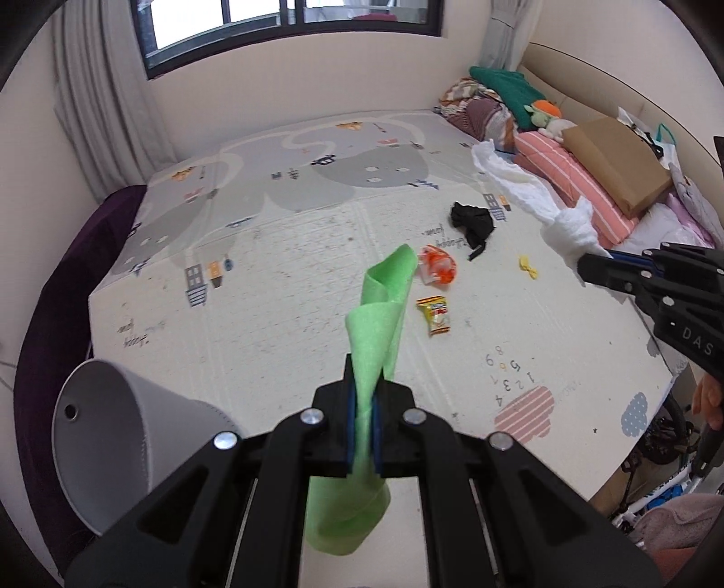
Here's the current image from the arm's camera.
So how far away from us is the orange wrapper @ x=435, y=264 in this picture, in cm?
Roughly 57.7 centimetres.

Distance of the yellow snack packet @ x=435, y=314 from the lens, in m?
Roughly 0.546 metres.

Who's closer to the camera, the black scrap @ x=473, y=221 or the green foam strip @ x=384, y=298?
The green foam strip.

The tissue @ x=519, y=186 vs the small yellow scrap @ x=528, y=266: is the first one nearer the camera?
Yes.

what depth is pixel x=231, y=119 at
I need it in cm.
Roughly 103.4 centimetres.

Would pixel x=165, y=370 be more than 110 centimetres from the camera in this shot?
No.

